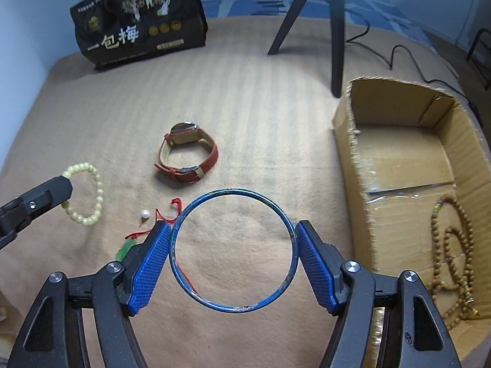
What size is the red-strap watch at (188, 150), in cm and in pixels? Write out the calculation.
Real size: about 5.7 cm
Edge pixels: (168, 176), (204, 131)
Apparent size = sqrt((204 - 168)^2 + (176 - 131)^2) = 58 px
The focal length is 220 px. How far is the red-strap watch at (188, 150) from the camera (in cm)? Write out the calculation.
Depth = focal length * real size / apparent size = 220 * 5.7 / 58 = 21.6 cm
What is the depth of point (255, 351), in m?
0.13
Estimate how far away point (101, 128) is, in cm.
26.3
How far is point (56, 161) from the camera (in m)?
0.25
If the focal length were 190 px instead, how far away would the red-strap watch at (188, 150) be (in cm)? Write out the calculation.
Depth = focal length * real size / apparent size = 190 * 5.7 / 58 = 18.7 cm
